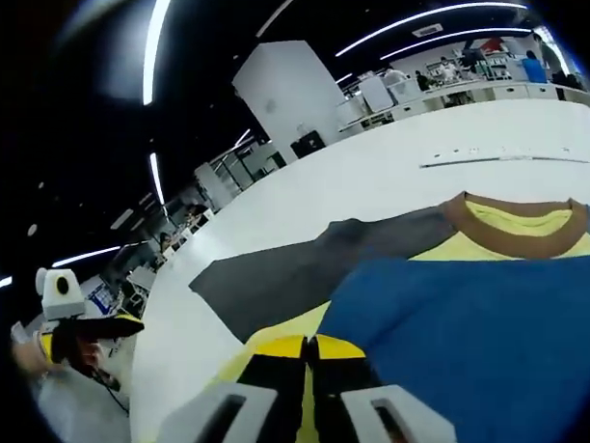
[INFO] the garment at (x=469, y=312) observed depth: 67 millimetres
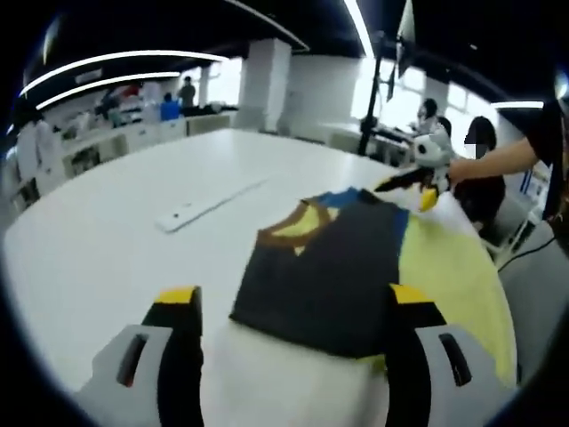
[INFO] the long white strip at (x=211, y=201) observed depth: 299 millimetres
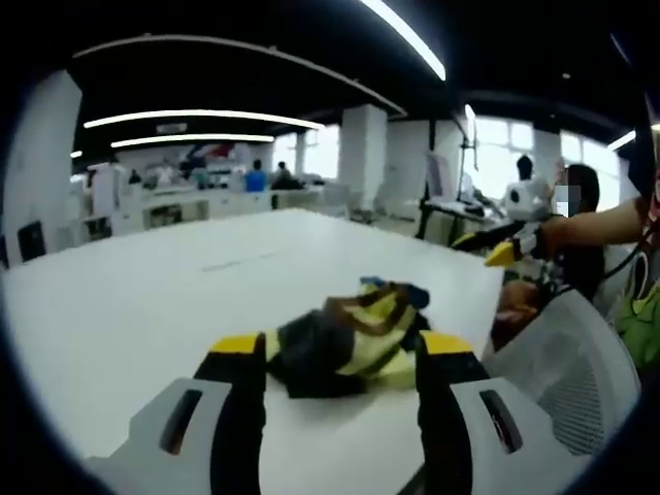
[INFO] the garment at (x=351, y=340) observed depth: 209 millimetres
